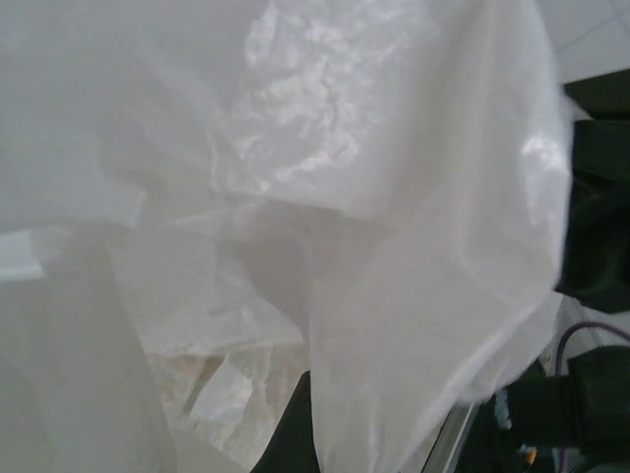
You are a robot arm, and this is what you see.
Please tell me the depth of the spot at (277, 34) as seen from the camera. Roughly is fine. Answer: 25 cm.
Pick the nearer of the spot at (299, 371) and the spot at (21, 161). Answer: The spot at (21, 161).
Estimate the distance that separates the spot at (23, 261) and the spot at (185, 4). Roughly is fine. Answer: 17 cm.
